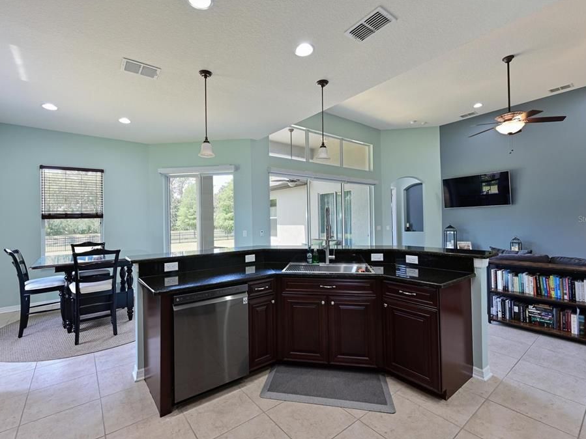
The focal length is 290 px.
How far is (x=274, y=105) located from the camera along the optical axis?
144 inches

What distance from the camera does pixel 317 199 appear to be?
6335 millimetres

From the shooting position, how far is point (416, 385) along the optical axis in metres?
2.33

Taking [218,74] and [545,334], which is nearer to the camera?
[218,74]

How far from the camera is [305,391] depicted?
7.55 ft

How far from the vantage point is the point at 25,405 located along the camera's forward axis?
6.89 ft

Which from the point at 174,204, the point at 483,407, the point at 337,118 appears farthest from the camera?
the point at 337,118

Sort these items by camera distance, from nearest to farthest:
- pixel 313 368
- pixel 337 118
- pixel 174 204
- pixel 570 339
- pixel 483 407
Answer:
pixel 483 407 → pixel 313 368 → pixel 570 339 → pixel 174 204 → pixel 337 118

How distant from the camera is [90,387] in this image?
2346mm

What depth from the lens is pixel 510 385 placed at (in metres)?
2.42

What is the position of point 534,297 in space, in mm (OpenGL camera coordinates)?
(2839, -921, -3501)

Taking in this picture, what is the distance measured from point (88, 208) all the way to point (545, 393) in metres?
6.20

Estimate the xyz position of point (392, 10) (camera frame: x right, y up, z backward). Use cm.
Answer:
(70, 148, -205)

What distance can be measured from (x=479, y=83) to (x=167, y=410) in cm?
577

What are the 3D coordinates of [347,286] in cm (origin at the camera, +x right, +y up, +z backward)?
(47, -59, -255)

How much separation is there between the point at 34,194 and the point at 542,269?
7.15m

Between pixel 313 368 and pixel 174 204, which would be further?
pixel 174 204

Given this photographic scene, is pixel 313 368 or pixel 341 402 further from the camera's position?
pixel 313 368

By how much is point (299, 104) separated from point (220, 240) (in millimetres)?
2920

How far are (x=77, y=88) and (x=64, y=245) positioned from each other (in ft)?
9.25

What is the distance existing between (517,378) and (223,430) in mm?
2463

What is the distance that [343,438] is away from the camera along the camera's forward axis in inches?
71.8

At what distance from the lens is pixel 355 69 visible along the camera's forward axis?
284 cm
